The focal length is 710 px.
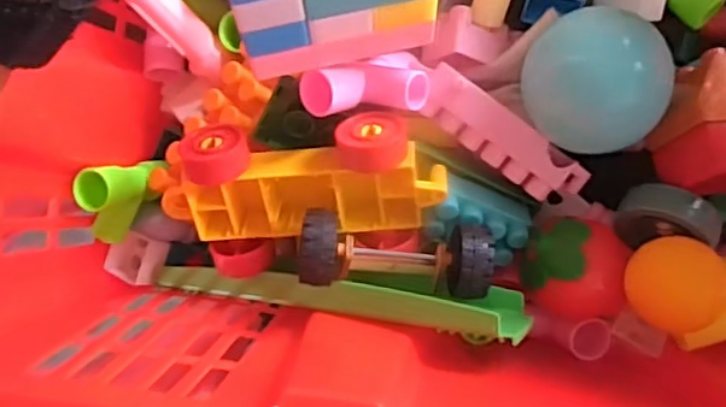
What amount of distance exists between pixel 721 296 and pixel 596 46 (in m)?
0.11

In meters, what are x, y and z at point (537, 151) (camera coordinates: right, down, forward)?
(0.073, -0.022, 0.298)

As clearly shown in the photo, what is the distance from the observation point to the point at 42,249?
0.30 meters

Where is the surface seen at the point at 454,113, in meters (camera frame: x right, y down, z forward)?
(0.038, -0.038, 0.300)

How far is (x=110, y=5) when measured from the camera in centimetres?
33.4

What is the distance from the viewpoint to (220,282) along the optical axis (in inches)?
12.70

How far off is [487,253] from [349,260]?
5.5 cm

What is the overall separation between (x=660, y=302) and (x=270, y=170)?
6.38 inches

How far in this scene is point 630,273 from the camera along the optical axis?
0.919 feet

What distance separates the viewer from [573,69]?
276 mm

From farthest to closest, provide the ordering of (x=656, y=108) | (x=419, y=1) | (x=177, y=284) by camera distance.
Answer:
(x=177, y=284) > (x=656, y=108) > (x=419, y=1)

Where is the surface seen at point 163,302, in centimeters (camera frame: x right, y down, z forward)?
(-9.1, 4.5, 32.5)

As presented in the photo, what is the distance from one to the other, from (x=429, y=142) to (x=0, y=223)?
176 mm

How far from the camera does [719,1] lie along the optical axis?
0.31 metres

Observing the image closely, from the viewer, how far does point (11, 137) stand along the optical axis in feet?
0.91

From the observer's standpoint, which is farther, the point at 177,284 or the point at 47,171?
the point at 177,284

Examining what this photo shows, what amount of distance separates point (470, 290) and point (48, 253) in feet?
0.59

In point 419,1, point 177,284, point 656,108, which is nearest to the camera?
point 419,1

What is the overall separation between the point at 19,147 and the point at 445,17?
0.604 feet

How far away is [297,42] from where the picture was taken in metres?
0.26

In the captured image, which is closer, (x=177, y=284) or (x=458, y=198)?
(x=458, y=198)

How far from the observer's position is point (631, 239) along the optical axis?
0.972ft

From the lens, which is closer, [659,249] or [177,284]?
[659,249]
